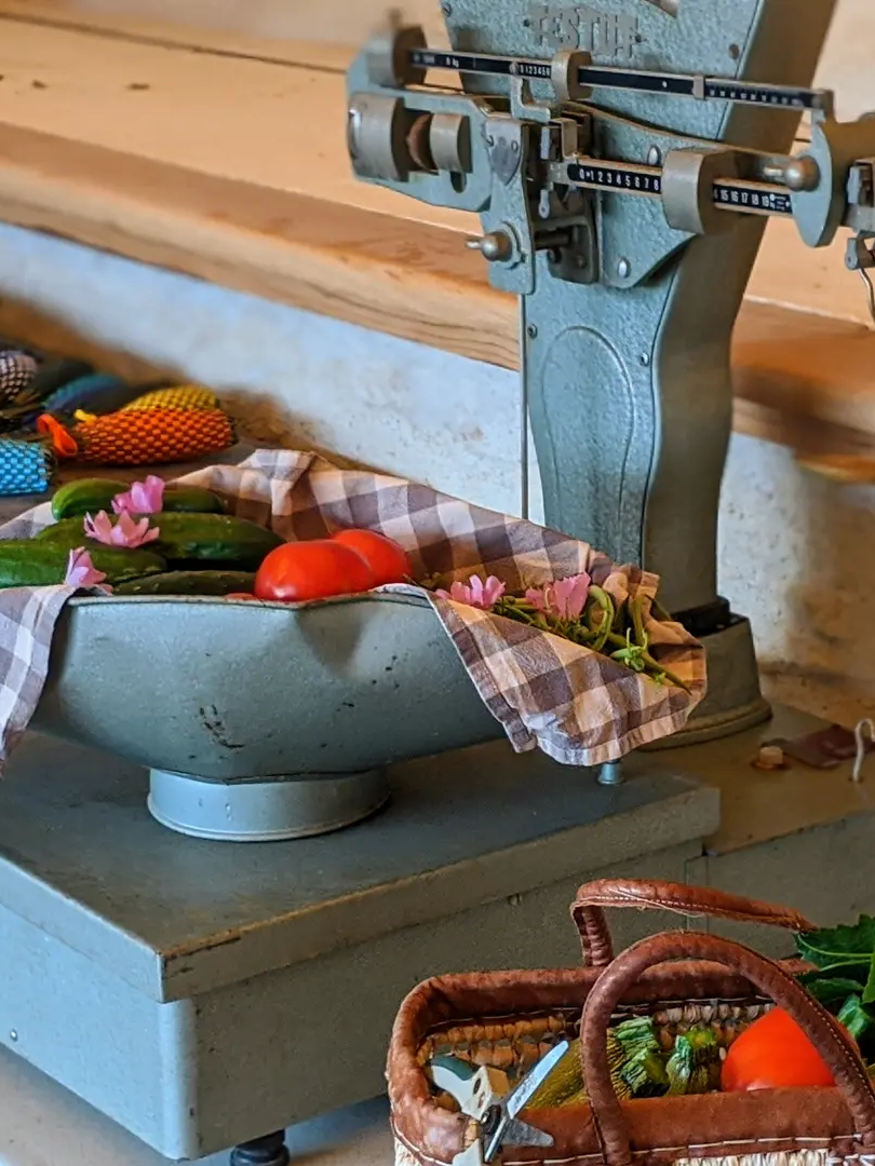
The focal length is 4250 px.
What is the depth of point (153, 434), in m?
3.38
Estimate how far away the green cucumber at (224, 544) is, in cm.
277.9
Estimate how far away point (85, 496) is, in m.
2.86
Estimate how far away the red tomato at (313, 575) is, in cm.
268.8
